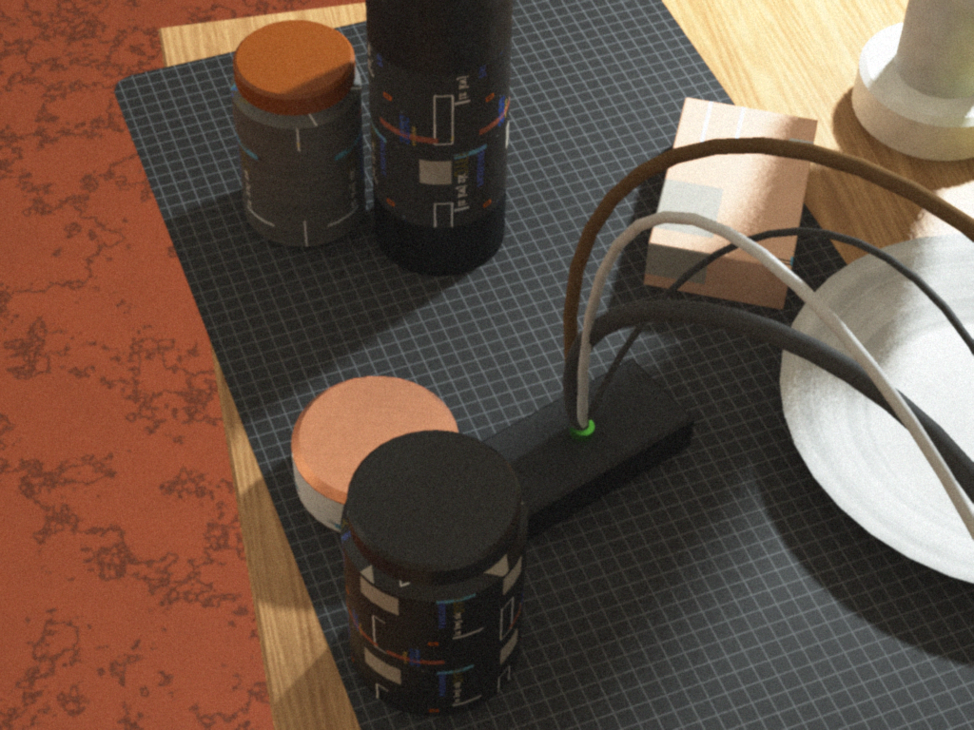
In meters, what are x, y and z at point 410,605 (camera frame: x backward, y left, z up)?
(-0.799, 0.033, -0.103)

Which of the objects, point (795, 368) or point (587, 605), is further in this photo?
point (795, 368)

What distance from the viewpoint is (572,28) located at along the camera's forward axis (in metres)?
1.205

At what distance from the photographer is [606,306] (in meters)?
1.048

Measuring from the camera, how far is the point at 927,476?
3.179ft

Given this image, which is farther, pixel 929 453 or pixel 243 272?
pixel 243 272

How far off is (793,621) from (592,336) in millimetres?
173

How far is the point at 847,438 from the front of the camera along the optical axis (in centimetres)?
97.6

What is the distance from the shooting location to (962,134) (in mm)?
1109

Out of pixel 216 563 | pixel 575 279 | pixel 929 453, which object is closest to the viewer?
pixel 929 453

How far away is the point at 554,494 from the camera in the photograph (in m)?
0.930

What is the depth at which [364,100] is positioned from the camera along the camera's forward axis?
1.156 metres

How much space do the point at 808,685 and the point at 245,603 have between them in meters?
1.049

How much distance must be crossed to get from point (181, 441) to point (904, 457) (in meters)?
1.151

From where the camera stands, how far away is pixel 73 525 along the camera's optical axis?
191.7 cm

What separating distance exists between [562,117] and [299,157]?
206 mm

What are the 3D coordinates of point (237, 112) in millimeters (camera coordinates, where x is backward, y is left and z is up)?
(-1012, 136, 137)
